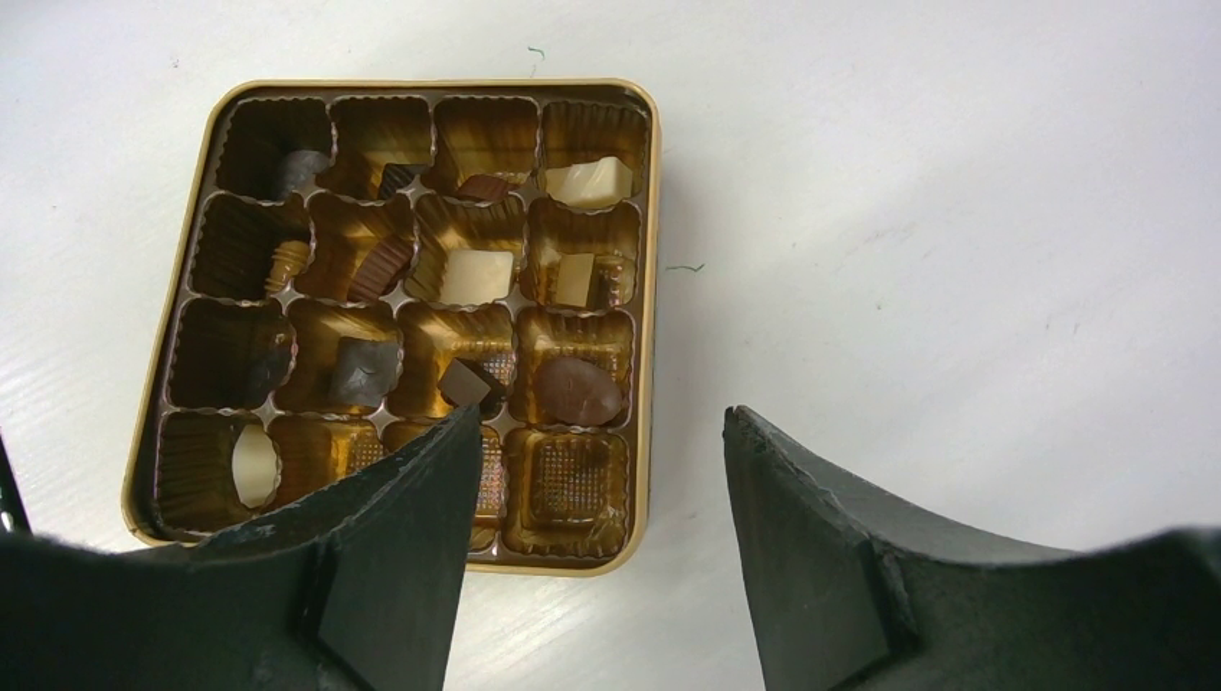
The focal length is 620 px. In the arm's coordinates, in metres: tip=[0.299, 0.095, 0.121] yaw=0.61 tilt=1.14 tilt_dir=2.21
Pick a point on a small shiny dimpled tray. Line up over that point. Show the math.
Small shiny dimpled tray: pixel (418, 272)
Where the gripper would land: (613, 442)
Offset right in the image: about -0.073 m
Offset up in the image: about 0.065 m
Image right, in the arm's axes = (cos(yaw), sin(yaw)) = (cos(0.61), sin(0.61)) = (0.820, 0.573)
Image up, in the arm's axes = (-sin(yaw), cos(yaw)) = (-0.573, 0.820)
Move = offset right * image right + offset up * image up = -0.073 * (0.820, 0.573) + 0.065 * (-0.573, 0.820) = (-0.097, 0.011) m
Target = tip + move = (0.299, 0.095) + (-0.097, 0.011) = (0.202, 0.106) m
Distance to move = sqrt((-0.097)^2 + 0.011^2) = 0.098 m
Lined up before the move (within 0.02 m)? 0.098 >= 0.02, so no
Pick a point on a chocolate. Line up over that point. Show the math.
Chocolate: pixel (578, 395)
Where the gripper would land: (613, 442)
Offset right in the image: about -0.015 m
Offset up in the image: about 0.021 m
Image right, in the arm's axes = (cos(yaw), sin(yaw)) = (cos(0.61), sin(0.61)) = (0.820, 0.573)
Image up, in the arm's axes = (-sin(yaw), cos(yaw)) = (-0.573, 0.820)
Move = offset right * image right + offset up * image up = -0.015 * (0.820, 0.573) + 0.021 * (-0.573, 0.820) = (-0.024, 0.009) m
Target = tip + move = (0.299, 0.095) + (-0.024, 0.009) = (0.275, 0.104) m
Distance to move = sqrt((-0.024)^2 + 0.009^2) = 0.026 m
Lined up before the move (within 0.02 m)? 0.026 >= 0.02, so no
